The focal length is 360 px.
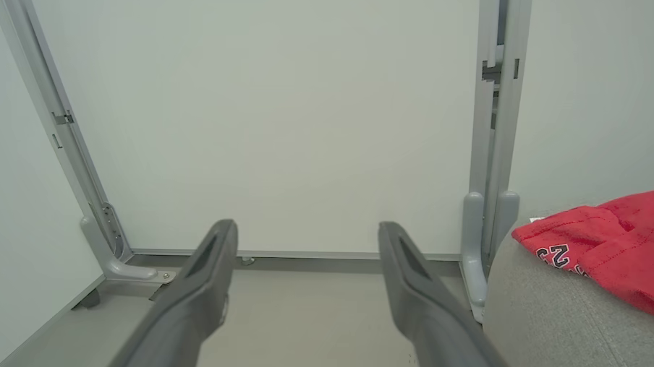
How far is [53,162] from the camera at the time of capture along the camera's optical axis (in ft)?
2.523

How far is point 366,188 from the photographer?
81.8 centimetres

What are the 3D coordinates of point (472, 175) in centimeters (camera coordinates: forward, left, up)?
(76.8, -29.8, 1.5)

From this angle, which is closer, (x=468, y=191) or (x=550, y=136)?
(x=550, y=136)

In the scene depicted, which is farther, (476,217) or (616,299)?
(476,217)

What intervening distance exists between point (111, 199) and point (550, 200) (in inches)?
42.74

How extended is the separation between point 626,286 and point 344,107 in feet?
1.816

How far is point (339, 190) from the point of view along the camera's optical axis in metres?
0.829

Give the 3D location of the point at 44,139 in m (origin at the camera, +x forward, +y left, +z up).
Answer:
(0.751, 0.648, 0.102)

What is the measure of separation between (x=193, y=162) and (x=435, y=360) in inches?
34.42

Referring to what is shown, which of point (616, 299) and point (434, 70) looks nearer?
point (616, 299)

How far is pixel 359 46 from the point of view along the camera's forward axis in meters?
0.708

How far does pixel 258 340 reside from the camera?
747 mm

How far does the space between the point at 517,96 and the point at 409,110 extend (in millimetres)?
194

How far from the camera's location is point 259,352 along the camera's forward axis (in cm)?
71.7

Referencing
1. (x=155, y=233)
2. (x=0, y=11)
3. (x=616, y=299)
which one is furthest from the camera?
(x=155, y=233)

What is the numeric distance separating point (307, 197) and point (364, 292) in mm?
268

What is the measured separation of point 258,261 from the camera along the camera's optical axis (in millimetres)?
1029

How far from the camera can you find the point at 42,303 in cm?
72.3

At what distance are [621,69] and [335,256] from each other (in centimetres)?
66.7

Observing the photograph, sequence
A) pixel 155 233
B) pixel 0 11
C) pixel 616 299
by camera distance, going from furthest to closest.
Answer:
pixel 155 233, pixel 0 11, pixel 616 299

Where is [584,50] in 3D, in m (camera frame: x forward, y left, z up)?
(0.651, -0.440, 0.227)

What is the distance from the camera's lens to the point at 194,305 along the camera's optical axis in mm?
76
